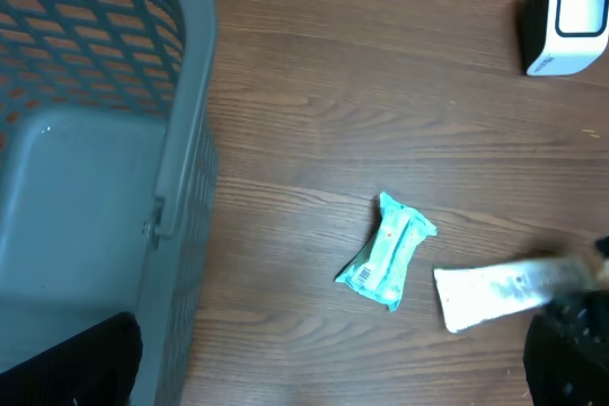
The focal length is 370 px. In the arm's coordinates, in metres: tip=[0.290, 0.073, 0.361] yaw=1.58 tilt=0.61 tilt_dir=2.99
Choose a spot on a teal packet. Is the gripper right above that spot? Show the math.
Teal packet: pixel (374, 272)
Where the gripper would land: (292, 273)
Offset right in the picture ≈ 0.098 m
Offset up in the picture ≈ 0.003 m
Picture right, in the arm's axes = (cos(yaw), sin(yaw)) = (cos(1.58), sin(1.58)) = (-0.009, 1.000)
Picture up, in the arm's axes = (-sin(yaw), cos(yaw)) = (-1.000, -0.009)
Move = offset right · picture right + offset up · picture up = 0.098 · (-0.009, 1.000) + 0.003 · (-1.000, -0.009) = (-0.004, 0.098) m
New position = tip + move = (0.290, 0.073) + (-0.004, 0.098) = (0.286, 0.171) m
Distance to move = √((-0.004)² + 0.098²) = 0.098 m
Lined up (within 0.02 m)? 0.098 ≥ 0.02, so no
